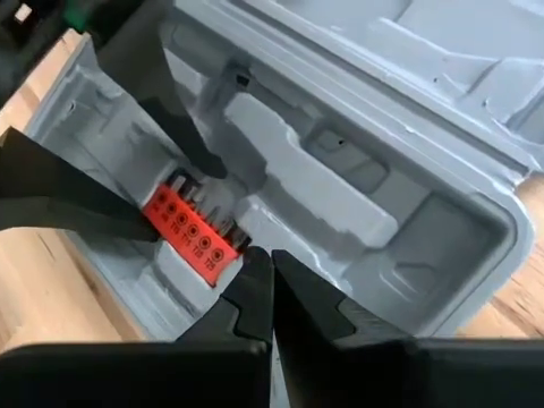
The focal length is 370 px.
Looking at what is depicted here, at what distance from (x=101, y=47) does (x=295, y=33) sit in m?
0.08

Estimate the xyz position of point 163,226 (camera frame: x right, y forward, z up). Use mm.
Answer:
(-50, 164, -10)

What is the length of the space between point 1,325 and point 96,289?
78 mm

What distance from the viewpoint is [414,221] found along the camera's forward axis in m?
0.13

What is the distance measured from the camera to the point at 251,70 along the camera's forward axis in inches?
6.22

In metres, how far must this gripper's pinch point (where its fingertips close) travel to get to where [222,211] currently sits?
0.06

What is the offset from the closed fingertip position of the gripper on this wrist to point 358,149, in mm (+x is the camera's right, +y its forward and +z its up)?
(32, 30, 39)

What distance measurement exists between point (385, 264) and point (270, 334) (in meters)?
0.09

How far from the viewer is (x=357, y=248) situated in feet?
0.45

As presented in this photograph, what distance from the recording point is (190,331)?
59 millimetres

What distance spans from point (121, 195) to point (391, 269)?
0.412ft

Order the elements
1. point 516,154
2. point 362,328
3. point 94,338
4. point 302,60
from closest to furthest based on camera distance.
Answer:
1. point 362,328
2. point 516,154
3. point 302,60
4. point 94,338

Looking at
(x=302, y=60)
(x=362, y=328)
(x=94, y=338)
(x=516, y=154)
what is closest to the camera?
(x=362, y=328)

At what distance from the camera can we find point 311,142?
0.474 ft

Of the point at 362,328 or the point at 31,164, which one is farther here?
the point at 31,164

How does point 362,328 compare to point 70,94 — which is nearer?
point 362,328

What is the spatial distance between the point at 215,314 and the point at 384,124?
97mm

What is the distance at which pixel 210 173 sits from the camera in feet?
0.53

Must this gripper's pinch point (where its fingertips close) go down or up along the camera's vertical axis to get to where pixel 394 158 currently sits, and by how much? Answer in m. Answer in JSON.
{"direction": "up", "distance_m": 0.035}

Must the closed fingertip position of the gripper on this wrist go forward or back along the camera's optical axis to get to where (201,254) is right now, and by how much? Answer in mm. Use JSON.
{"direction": "forward", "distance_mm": 46}

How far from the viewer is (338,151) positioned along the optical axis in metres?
0.14

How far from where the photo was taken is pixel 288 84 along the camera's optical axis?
0.15 metres

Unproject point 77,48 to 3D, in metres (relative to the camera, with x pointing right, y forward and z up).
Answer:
(-0.111, 0.198, 0.089)

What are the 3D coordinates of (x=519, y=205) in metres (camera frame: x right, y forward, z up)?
(0.077, 0.121, -0.001)

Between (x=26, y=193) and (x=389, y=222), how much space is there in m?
0.13

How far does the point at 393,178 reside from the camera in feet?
0.45
